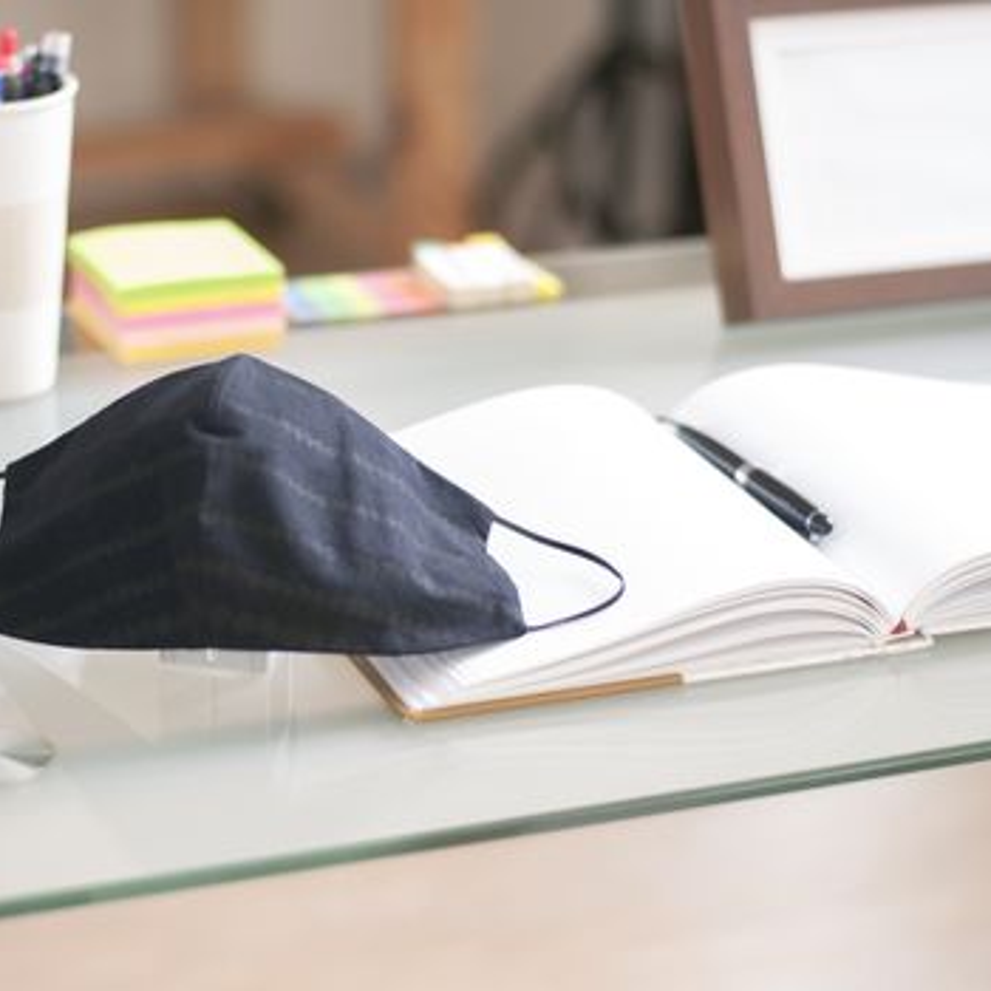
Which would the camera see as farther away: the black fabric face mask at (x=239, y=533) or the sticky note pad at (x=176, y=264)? the sticky note pad
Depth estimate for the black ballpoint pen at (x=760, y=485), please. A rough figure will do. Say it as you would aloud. one hundred thirty-eight centimetres
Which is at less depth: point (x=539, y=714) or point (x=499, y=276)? point (x=539, y=714)
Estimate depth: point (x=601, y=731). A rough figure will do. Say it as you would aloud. one hundred twenty-five centimetres
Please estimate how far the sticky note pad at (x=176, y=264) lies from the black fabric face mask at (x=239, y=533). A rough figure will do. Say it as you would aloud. thirty-five centimetres
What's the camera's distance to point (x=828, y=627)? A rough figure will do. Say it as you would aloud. one hundred twenty-nine centimetres
